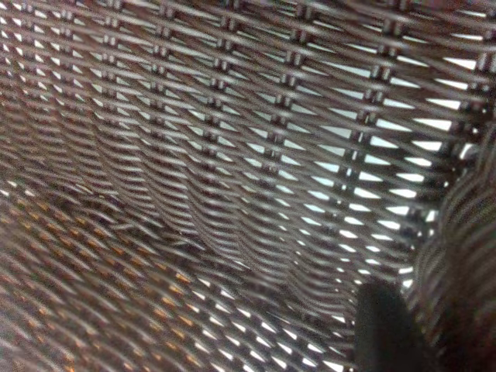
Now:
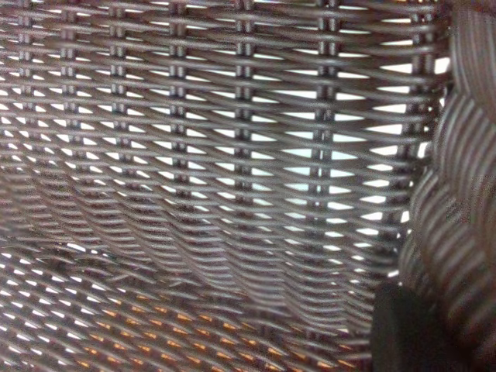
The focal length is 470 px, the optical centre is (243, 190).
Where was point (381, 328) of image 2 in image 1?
on the gripper
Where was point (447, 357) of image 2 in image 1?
on the gripper
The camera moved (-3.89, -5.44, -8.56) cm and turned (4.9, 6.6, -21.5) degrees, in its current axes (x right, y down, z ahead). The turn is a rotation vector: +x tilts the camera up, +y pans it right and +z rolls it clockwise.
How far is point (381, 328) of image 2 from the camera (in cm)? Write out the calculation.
Same point in image 1: it moves with the camera, so can't triangulate
Depth ≈ 11.5 cm
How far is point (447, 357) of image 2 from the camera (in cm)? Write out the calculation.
Same point in image 1: it moves with the camera, so can't triangulate
Depth ≈ 8.9 cm
